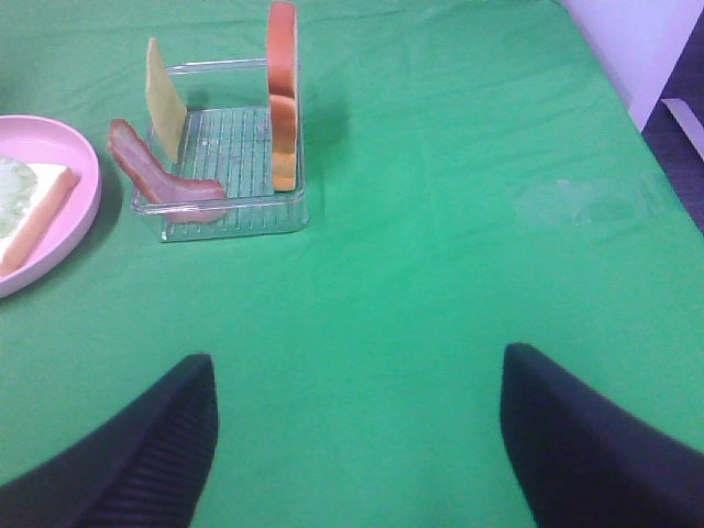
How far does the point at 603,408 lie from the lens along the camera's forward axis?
0.09 metres

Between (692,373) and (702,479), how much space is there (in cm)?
35.9

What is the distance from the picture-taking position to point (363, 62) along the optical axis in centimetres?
61.1

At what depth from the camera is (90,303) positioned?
0.42 metres

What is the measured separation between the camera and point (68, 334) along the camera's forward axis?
1.328ft

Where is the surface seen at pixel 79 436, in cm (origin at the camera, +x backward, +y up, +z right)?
(-35.8, -12.3, -17.5)

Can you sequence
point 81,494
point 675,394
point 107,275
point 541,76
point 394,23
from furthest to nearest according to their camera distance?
point 394,23, point 541,76, point 107,275, point 675,394, point 81,494

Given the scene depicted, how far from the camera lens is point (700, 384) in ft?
1.21

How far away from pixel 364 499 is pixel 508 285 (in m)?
0.19

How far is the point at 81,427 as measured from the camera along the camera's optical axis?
36.1cm

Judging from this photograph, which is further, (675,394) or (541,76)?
(541,76)

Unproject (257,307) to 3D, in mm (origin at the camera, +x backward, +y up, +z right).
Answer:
(-415, -47, -71)

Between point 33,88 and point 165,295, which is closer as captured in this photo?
point 165,295

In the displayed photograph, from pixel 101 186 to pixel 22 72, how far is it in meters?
0.26

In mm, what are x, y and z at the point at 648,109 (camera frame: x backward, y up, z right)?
(-652, 159, 348)

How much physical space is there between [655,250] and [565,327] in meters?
0.11

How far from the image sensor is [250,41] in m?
0.64

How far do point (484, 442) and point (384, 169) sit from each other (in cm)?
25.4

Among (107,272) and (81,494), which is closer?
(81,494)

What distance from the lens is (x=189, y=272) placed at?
1.433 ft

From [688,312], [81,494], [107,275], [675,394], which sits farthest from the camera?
[107,275]

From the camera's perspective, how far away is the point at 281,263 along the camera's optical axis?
0.44 meters

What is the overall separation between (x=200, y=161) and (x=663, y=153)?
156.0 cm
